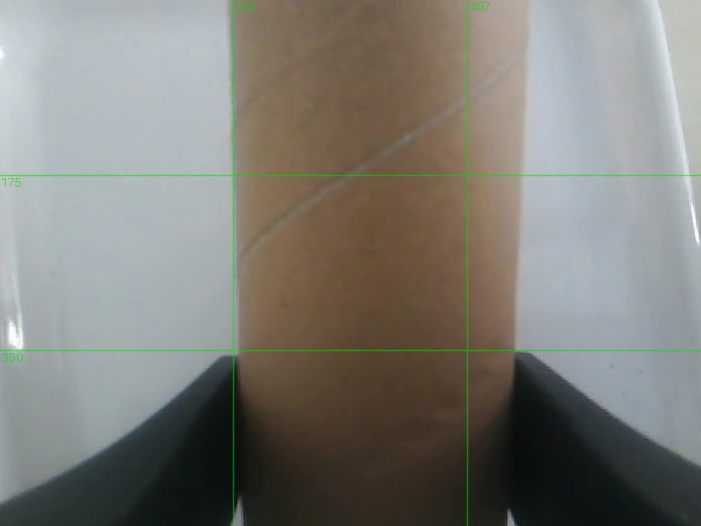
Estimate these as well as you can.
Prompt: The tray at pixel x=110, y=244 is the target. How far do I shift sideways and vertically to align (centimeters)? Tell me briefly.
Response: Move 7.1 cm left and 2.1 cm up to align with the tray at pixel x=110, y=244.

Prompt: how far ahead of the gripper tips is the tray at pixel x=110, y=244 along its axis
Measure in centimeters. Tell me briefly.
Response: About 5.0 cm, forward only.

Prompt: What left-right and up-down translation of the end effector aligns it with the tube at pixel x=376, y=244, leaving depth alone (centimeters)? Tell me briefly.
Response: Translate 0.1 cm left and 4.4 cm up.

